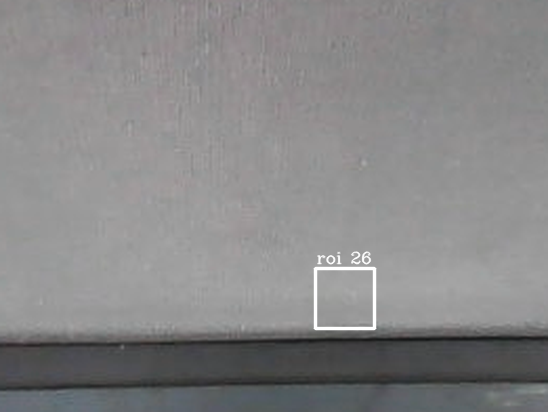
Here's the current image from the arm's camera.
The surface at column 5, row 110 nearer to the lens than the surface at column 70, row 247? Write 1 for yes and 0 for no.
1
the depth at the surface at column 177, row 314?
886 mm.
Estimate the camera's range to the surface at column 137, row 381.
974 mm.
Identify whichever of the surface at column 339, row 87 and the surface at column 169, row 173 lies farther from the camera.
The surface at column 169, row 173.
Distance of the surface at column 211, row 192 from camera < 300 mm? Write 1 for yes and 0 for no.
0
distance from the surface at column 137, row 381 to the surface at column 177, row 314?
122 mm.
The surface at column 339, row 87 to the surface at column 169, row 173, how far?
134 mm.
